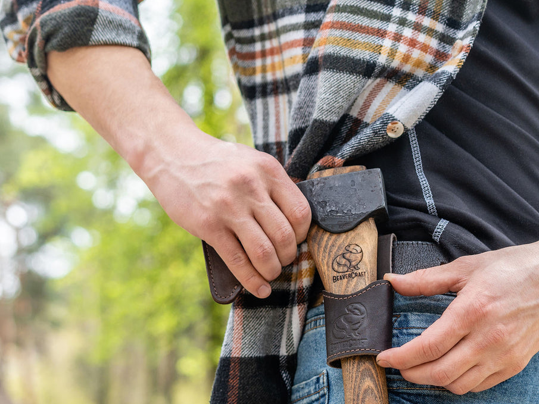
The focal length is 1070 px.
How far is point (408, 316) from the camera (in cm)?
82.2
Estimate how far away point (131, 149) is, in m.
0.865
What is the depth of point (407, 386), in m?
0.809
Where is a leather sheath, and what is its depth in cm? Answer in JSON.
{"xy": [358, 322], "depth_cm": 80.5}
